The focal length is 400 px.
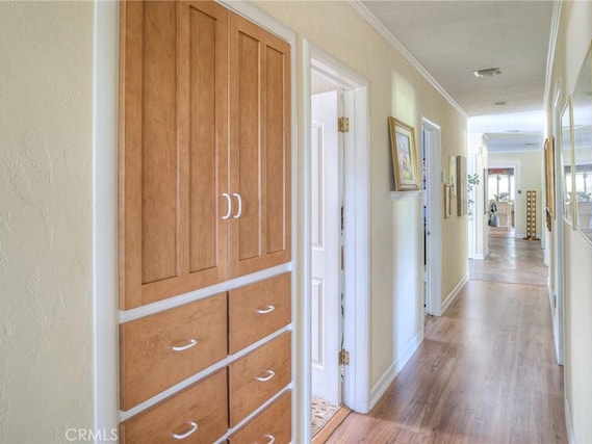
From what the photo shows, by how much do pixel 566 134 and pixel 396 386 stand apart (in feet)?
6.36

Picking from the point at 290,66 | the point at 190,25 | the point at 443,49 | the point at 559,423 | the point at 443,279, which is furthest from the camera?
the point at 443,279

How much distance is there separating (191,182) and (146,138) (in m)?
0.19

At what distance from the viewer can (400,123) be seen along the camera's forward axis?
3033 mm

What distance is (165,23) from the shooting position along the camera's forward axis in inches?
44.0

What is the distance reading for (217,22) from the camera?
130 centimetres

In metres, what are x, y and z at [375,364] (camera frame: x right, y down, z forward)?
(0.52, 0.94, 2.67)

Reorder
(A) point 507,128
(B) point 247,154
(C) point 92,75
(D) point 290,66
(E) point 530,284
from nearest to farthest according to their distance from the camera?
(C) point 92,75
(B) point 247,154
(D) point 290,66
(E) point 530,284
(A) point 507,128

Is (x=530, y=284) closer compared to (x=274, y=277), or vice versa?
(x=274, y=277)

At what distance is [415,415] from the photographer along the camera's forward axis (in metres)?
2.50

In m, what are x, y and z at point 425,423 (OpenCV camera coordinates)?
(0.76, 1.20, 2.41)

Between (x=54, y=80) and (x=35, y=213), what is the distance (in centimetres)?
30

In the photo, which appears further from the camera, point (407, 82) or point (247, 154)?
point (407, 82)

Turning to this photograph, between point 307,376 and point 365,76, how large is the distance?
1.75 meters

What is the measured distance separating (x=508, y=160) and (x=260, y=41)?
12465mm

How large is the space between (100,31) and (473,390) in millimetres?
2989

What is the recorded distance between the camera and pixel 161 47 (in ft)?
3.63

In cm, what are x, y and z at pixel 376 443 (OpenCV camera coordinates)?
(44, 121, 222)

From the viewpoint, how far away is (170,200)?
114 centimetres

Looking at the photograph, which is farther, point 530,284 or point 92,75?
point 530,284

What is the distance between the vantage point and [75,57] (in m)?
0.93

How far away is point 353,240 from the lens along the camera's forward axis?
2506mm

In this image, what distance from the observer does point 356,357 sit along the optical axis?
2.52 metres
